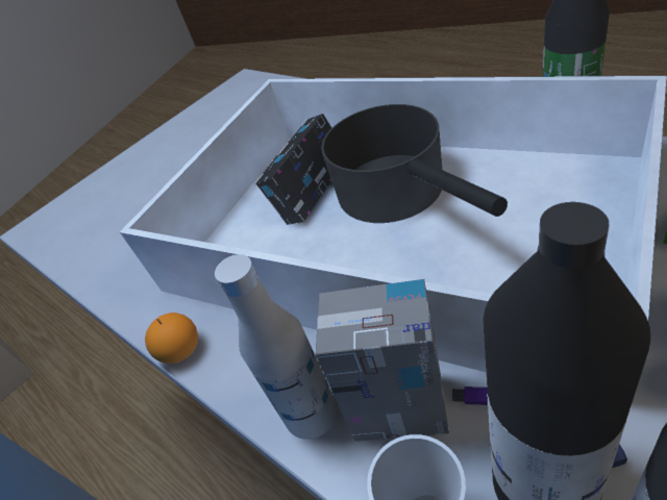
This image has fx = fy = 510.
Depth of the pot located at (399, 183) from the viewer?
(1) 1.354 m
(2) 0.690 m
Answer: (2) 0.690 m
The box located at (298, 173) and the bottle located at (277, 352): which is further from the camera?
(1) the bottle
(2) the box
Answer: (2) the box
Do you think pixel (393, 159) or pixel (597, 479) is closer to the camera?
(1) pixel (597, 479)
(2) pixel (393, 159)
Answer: (1) pixel (597, 479)
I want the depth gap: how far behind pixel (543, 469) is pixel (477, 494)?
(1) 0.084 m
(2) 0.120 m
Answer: (2) 0.120 m
